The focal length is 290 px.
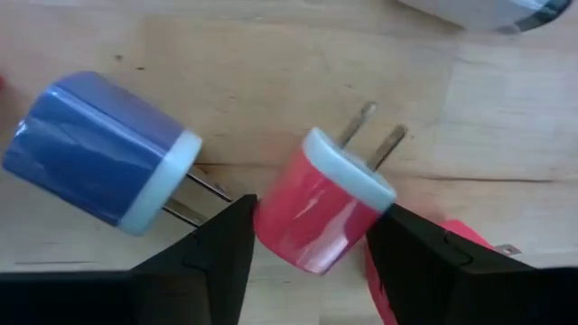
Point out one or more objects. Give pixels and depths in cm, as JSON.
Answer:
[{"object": "blue plug adapter", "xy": [90, 149], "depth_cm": 6.4}, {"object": "red plug adapter", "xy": [316, 217], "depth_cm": 8.2}]

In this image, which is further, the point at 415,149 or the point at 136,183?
the point at 415,149

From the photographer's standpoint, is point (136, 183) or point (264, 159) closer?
point (136, 183)

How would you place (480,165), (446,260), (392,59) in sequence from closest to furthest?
(446,260), (392,59), (480,165)

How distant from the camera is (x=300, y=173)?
0.08m

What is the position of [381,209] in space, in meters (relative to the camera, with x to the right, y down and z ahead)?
(0.027, 0.014, 0.086)

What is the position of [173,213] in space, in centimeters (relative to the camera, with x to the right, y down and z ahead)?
(-4.0, 1.9, 10.4)

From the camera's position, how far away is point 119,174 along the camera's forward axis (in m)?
0.07

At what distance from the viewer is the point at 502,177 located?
0.12 meters

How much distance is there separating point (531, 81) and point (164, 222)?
0.14 metres

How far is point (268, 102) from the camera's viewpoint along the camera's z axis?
0.09 metres

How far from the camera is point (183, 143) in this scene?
0.245ft

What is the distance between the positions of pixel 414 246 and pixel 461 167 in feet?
0.20

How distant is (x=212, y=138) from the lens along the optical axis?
0.10 m

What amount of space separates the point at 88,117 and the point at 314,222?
6.0 centimetres

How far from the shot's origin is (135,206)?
6.9 centimetres

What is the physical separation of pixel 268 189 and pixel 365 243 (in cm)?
4.9

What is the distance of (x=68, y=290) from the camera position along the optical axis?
3.5 centimetres
